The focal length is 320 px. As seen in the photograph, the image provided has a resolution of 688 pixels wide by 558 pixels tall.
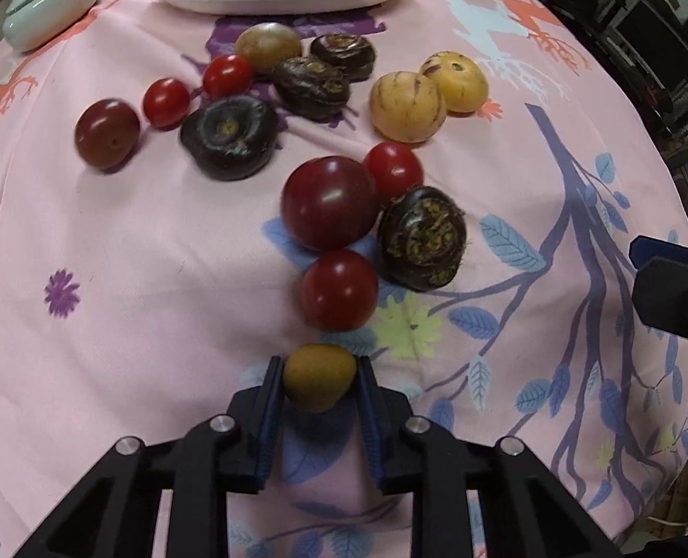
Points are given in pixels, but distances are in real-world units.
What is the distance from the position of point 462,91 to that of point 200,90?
0.515 ft

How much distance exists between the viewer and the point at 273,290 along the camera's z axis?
0.134m

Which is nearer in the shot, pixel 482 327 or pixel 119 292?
pixel 119 292

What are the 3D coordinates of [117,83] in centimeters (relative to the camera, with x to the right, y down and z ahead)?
(-15.6, -14.1, 14.8)

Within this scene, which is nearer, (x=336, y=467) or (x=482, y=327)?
(x=336, y=467)

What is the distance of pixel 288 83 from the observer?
137mm

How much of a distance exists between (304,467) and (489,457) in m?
0.078

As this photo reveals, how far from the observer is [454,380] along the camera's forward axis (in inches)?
5.30

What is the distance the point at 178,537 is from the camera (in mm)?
37

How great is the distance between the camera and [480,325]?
0.144 meters

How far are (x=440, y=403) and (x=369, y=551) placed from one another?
7.9cm

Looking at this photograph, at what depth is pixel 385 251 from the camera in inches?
4.91

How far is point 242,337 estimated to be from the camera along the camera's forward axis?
0.126 metres

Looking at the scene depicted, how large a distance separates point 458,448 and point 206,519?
60 millimetres

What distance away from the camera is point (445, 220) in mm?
122

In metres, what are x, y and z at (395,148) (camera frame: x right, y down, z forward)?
(0.024, -0.060, 0.136)

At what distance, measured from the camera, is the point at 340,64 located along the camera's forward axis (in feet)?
0.511

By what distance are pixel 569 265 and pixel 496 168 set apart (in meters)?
0.076

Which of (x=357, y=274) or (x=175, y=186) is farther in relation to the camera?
(x=175, y=186)

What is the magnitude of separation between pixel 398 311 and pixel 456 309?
2.9cm

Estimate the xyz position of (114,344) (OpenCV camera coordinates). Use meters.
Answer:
(-0.104, 0.030, 0.114)
